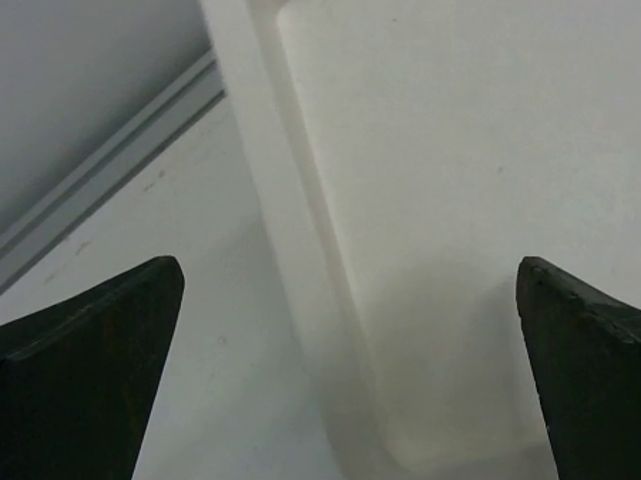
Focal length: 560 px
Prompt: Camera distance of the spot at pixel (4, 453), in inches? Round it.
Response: 3 in.

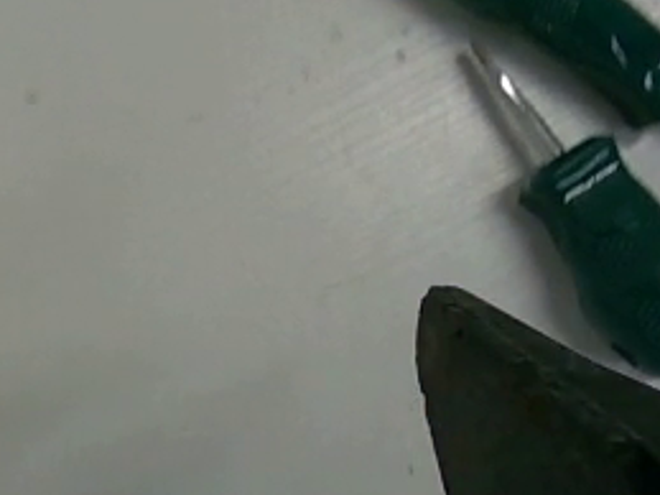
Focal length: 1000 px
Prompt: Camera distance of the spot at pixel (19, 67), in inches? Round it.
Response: 10 in.

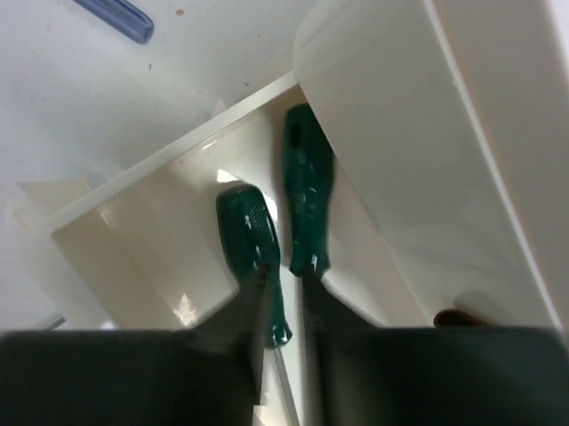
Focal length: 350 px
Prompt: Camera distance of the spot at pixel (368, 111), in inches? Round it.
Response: 4 in.

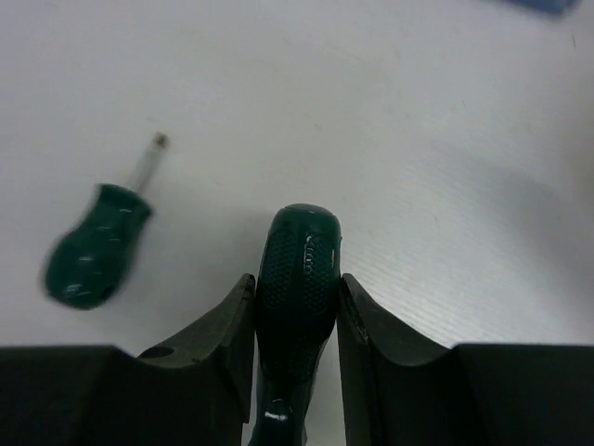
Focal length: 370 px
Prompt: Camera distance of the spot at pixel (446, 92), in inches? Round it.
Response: 8 in.

